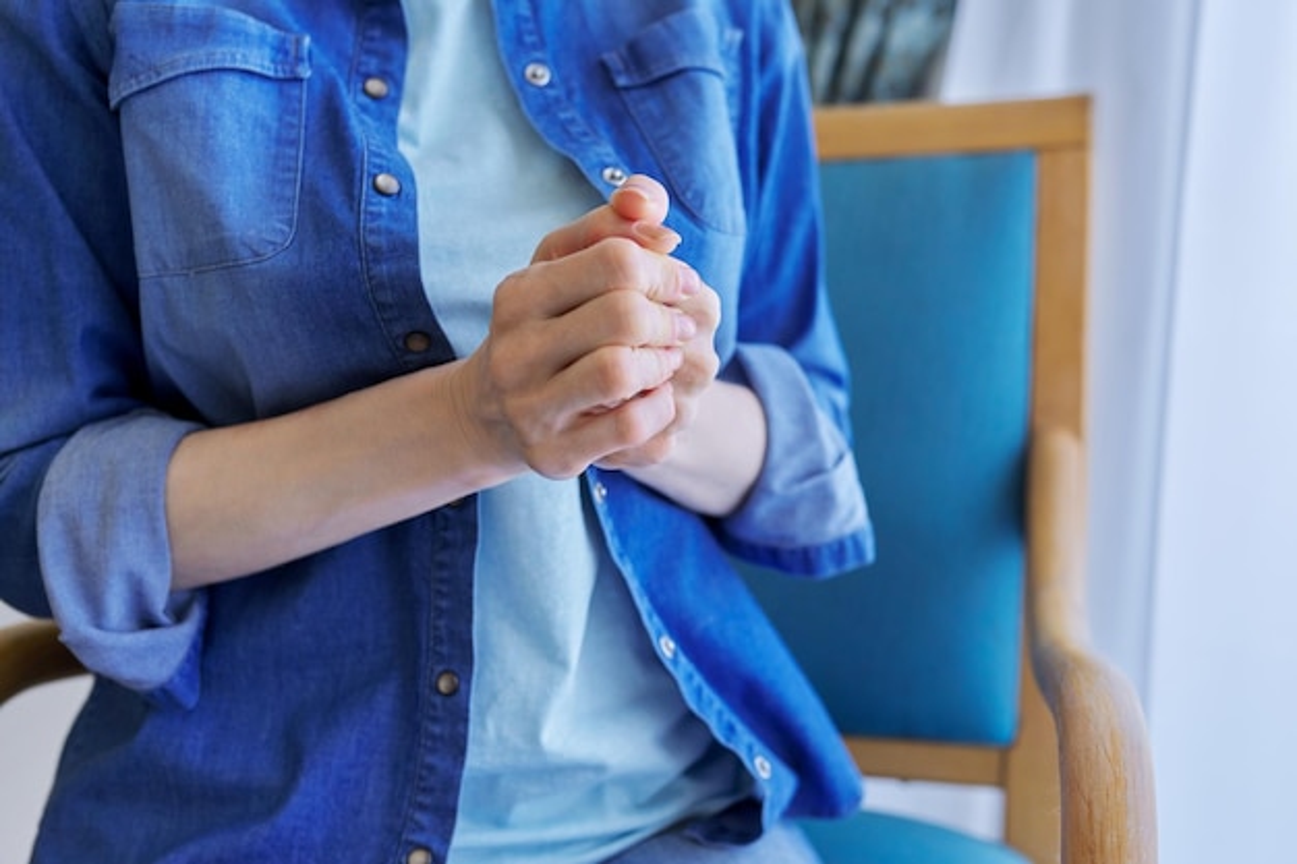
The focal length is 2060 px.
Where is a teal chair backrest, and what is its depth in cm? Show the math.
Pixel: (927, 446)
Opposite edges: (914, 736), (943, 156)
Span in pixels = √((943 − 914)² + (736 − 156)²) = 581 px
True span ≈ 40.8 cm
Depth = focal length × true span / span in pixels = 2060 × 40.8 / 581 = 144.7 cm
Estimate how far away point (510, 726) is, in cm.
110.6
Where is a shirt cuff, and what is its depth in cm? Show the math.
Pixel: (119, 556)
Opposite edges: (98, 423), (141, 690)
Span in pixels = √((141 − 98)² + (690 − 423)²) = 270 px
True span ≈ 14.1 cm
Depth = focal length × true span / span in pixels = 2060 × 14.1 / 270 = 107.6 cm
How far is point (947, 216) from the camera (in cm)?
144.1
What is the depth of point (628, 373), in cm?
94.1
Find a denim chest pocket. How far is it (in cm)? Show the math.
Pixel: (686, 110)
Opposite edges: (661, 19), (719, 231)
Span in pixels = √((719 − 661)² + (231 − 19)²) = 220 px
True span ≈ 12.5 cm
Depth = focal length × true span / span in pixels = 2060 × 12.5 / 220 = 117.0 cm
